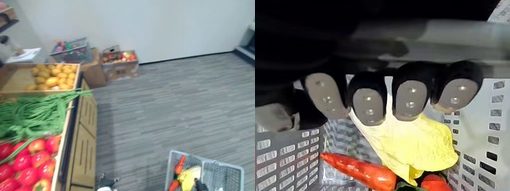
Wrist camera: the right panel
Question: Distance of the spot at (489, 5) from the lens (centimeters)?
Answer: 6.5 centimeters.

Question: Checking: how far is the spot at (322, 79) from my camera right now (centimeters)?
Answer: 7.5 centimeters.

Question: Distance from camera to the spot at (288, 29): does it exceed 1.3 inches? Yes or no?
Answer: Yes.

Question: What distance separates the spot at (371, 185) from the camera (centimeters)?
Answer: 31.6 centimeters.

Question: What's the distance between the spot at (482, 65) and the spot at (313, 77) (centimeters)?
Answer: 5.8 centimeters.

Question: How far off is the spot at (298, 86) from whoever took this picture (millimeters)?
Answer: 86 millimeters.

